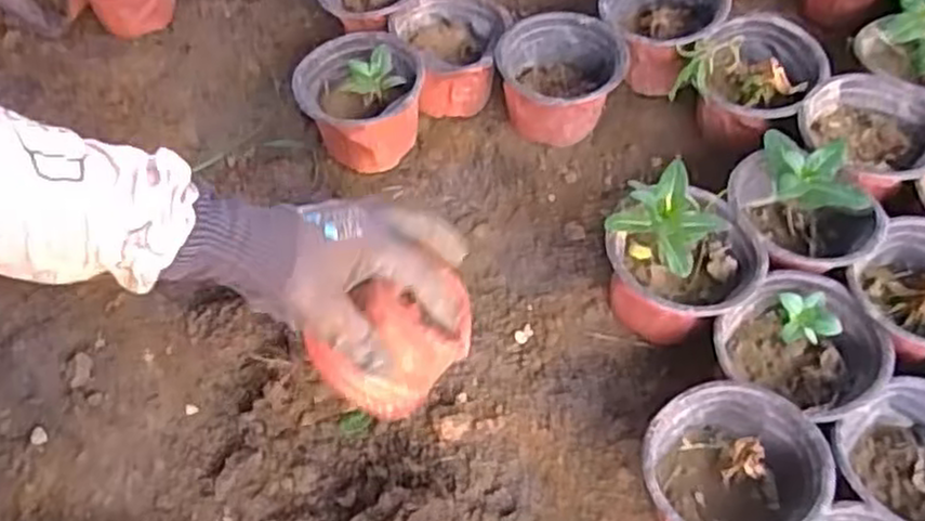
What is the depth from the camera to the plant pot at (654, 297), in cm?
54.0
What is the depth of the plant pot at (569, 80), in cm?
65.1
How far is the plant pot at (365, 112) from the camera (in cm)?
63.6
